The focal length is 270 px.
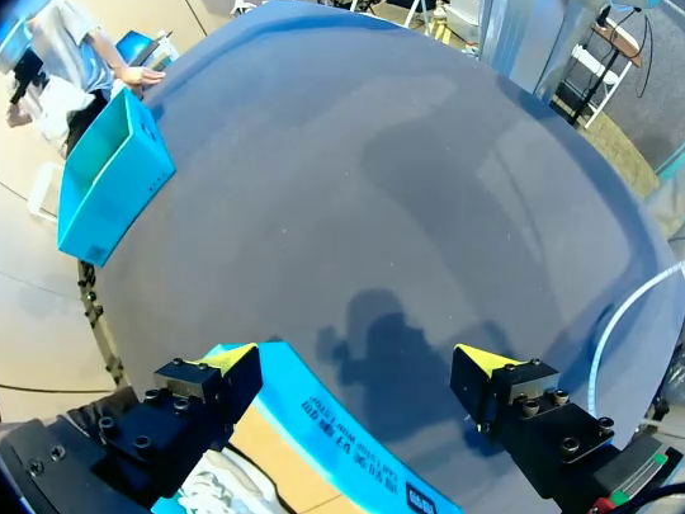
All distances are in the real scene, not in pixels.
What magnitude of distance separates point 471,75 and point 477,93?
0.196ft

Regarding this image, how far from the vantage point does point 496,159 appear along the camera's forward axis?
13.73 inches

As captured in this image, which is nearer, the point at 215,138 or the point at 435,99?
the point at 435,99

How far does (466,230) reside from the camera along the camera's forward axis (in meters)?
0.330

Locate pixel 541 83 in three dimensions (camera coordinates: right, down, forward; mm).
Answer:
(646, -570, 558)

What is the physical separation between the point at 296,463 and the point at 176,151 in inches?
24.40

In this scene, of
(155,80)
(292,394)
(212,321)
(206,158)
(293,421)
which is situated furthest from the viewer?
(155,80)

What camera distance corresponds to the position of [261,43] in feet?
1.814

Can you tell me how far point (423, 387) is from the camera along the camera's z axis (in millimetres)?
289

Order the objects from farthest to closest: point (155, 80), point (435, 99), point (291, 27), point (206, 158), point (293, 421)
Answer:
point (155, 80) > point (291, 27) > point (206, 158) > point (435, 99) > point (293, 421)

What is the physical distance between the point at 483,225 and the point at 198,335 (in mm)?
444

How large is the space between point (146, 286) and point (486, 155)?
2.057ft

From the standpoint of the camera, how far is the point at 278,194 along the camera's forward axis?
39.2cm

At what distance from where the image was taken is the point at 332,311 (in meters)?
0.333

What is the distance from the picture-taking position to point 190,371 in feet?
0.230

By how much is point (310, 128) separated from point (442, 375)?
0.424 m

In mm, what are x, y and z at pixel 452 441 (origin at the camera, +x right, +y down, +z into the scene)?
(135, 237, 262)

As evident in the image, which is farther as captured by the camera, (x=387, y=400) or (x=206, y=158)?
(x=206, y=158)

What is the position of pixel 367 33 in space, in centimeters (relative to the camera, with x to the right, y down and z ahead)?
(5.2, -54.7, 48.8)

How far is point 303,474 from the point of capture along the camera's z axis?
0.275m

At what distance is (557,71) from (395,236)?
83.5cm

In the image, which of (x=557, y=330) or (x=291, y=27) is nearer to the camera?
(x=557, y=330)

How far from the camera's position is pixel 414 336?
0.308m
